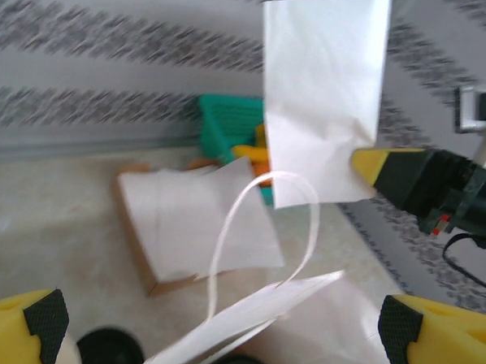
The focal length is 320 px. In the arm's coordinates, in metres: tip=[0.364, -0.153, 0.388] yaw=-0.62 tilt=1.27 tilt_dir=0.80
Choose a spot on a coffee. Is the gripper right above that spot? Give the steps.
Coffee: pixel (110, 356)
Going straight down, the gripper lands: below the picture
Error right in the picture: about 0.011 m
Error up in the picture: about 0.086 m
Picture right, in the arm's axes = (cos(yaw), sin(yaw)) = (cos(-0.62), sin(-0.62)) = (0.814, -0.581)
Picture up, in the arm's axes = (-sin(yaw), cos(yaw)) = (0.581, 0.814)
Move = error right * picture right + error up * picture up = 0.011 * (0.814, -0.581) + 0.086 * (0.581, 0.814) = (0.059, 0.064) m
Target = tip + move = (0.364, -0.153) + (0.059, 0.064) = (0.423, -0.089) m
Length of the move = sqrt(0.059^2 + 0.064^2) = 0.087 m
Lined up (within 0.02 m)? 0.087 >= 0.02, so no
